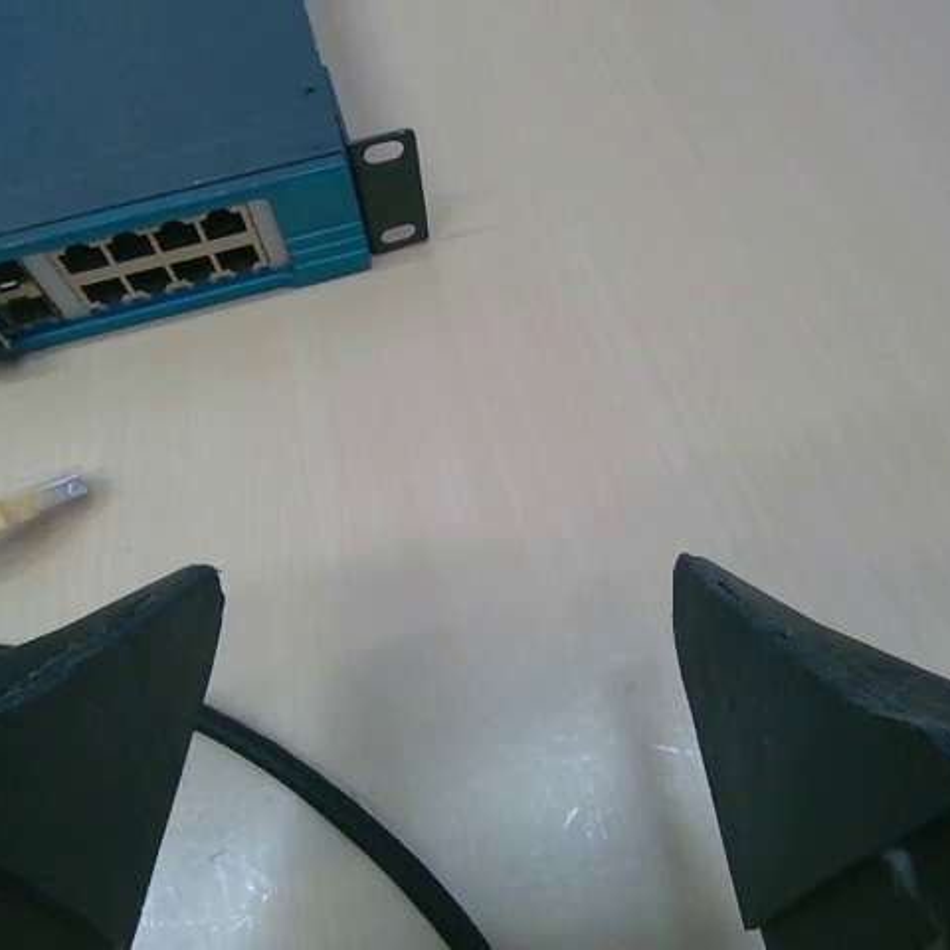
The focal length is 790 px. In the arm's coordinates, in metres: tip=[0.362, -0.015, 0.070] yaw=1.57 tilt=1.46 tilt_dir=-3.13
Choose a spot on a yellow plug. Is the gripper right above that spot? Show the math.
Yellow plug: at (34, 499)
Going straight down, the gripper lands at: (468, 669)
Offset right in the picture ~ -0.115 m
Offset up in the picture ~ 0.045 m
Picture right, in the arm's axes = (cos(yaw), sin(yaw)) = (cos(1.57), sin(1.57)) = (0.001, 1.000)
Picture up, in the arm's axes = (-sin(yaw), cos(yaw)) = (-1.000, 0.001)
Move = offset right * picture right + offset up * picture up = -0.115 * (0.001, 1.000) + 0.045 * (-1.000, 0.001) = (-0.045, -0.115) m
New position = tip + move = (0.362, -0.015) + (-0.045, -0.115) = (0.317, -0.130) m
Length of the move = sqrt((-0.045)**2 + (-0.115)**2) = 0.123 m
Lined up (within 0.02 m)? 0.123 >= 0.02, so no
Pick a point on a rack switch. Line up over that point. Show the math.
Rack switch: at (52, 99)
Going straight down, the gripper lands at: (468, 669)
Offset right in the picture ~ -0.122 m
Offset up in the picture ~ 0.164 m
Picture right, in the arm's axes = (cos(yaw), sin(yaw)) = (cos(1.57), sin(1.57)) = (0.001, 1.000)
Picture up, in the arm's axes = (-sin(yaw), cos(yaw)) = (-1.000, 0.001)
Move = offset right * picture right + offset up * picture up = -0.122 * (0.001, 1.000) + 0.164 * (-1.000, 0.001) = (-0.164, -0.122) m
New position = tip + move = (0.362, -0.015) + (-0.164, -0.122) = (0.198, -0.137) m
Length of the move = sqrt((-0.164)**2 + (-0.122)**2) = 0.204 m
Already lined up (within 0.02 m)? 0.204 >= 0.02, so no
